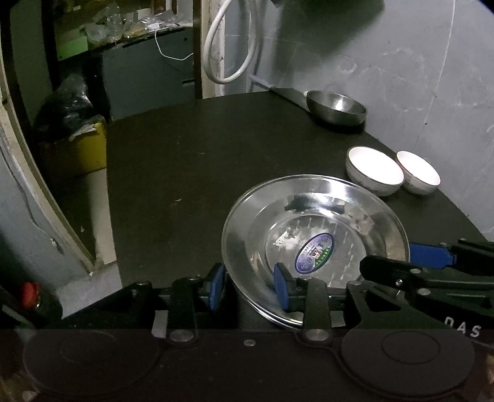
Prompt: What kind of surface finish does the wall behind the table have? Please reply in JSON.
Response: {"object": "wall", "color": "grey", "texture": "marble-like with pale veins"}

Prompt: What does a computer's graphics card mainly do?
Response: It processes and renders the images that appear on the screen.

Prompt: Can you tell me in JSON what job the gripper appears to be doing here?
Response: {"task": "handling dishes on a table", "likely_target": "shiny metal basin"}

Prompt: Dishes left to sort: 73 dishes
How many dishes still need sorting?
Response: 73 dishes

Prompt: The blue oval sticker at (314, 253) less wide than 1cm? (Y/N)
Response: N

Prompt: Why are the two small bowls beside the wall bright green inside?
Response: They're white inside, not green.

